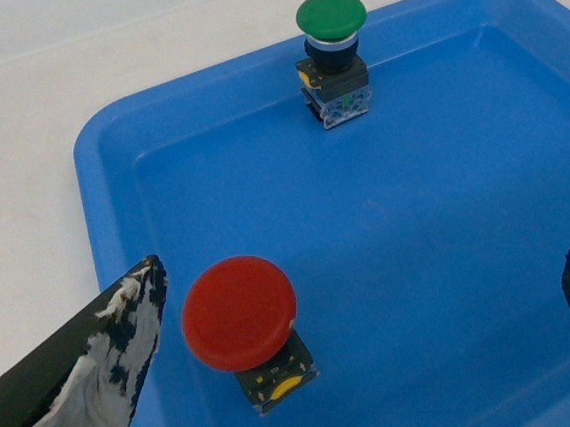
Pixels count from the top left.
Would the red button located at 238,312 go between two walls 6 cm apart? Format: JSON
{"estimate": true}
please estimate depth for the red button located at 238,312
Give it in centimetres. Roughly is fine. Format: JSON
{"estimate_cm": 16}
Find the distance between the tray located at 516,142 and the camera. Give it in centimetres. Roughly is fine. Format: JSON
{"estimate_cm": 30}
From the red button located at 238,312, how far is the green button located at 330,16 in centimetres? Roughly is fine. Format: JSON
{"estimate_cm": 17}
